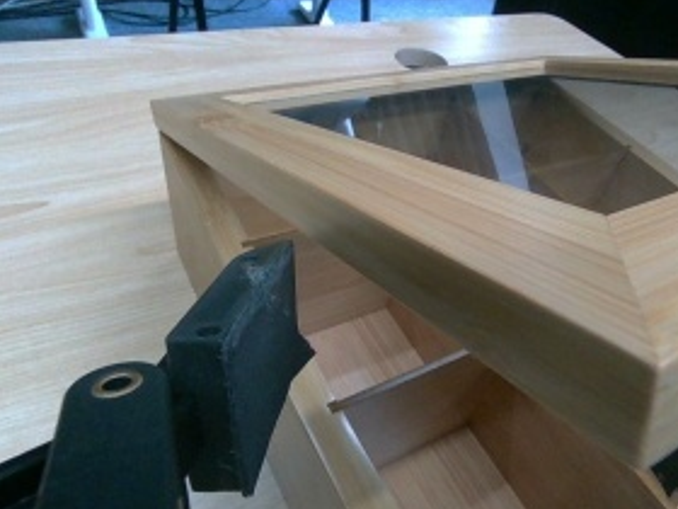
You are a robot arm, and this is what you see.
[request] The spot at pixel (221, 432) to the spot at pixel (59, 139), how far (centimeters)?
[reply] 32.2
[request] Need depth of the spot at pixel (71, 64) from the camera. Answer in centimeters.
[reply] 40.6
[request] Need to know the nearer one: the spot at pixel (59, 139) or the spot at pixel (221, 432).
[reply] spot at pixel (221, 432)
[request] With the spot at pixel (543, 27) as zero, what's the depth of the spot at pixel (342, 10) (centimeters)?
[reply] 136.2
